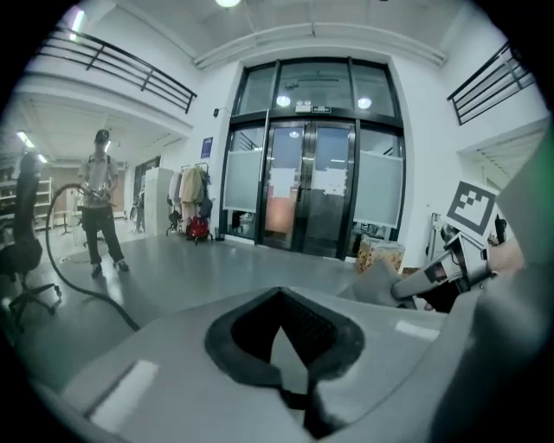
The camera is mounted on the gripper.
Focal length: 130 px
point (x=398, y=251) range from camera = 141 cm.
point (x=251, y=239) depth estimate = 252 cm.
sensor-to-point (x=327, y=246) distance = 215 cm.
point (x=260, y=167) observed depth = 226 cm.
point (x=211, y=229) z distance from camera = 245 cm.
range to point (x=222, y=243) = 237 cm.
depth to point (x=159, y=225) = 238 cm.
